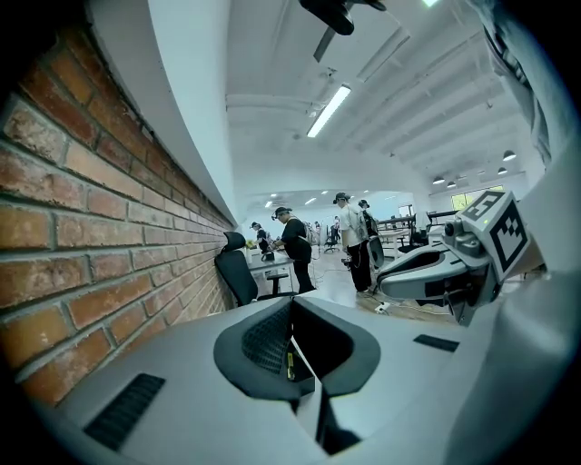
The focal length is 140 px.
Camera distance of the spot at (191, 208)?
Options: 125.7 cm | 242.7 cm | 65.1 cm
65.1 cm
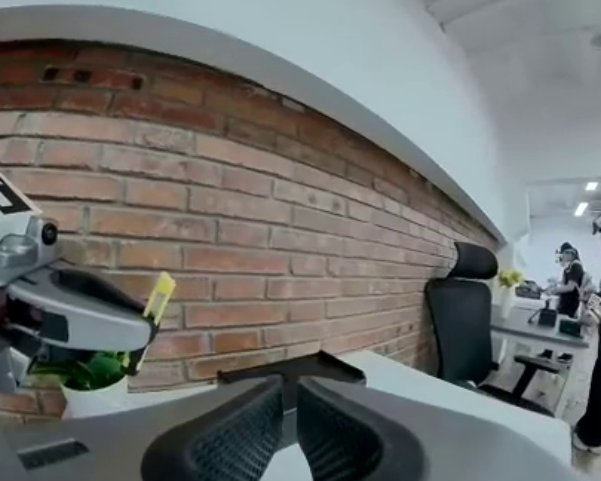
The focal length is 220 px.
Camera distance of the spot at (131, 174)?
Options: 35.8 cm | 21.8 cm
35.8 cm
